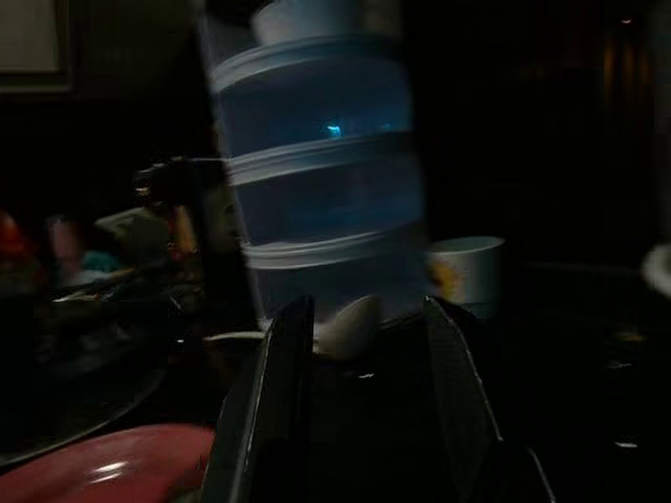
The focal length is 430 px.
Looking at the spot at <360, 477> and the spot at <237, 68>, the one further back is the spot at <237, 68>.
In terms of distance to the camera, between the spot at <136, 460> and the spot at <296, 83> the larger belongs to the spot at <296, 83>.
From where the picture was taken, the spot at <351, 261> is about 17.5 inches away.
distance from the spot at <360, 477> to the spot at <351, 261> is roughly 9.0 inches
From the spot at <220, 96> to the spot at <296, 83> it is 3.6 inches.
